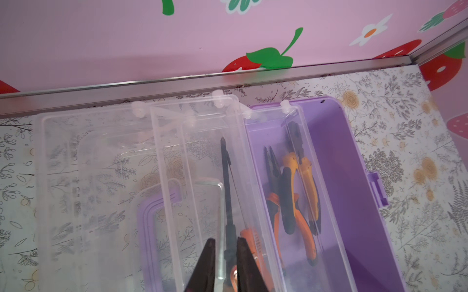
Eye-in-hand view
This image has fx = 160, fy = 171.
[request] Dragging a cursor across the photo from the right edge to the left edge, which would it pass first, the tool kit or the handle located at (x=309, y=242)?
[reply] the handle
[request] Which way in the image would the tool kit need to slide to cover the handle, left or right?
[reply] right
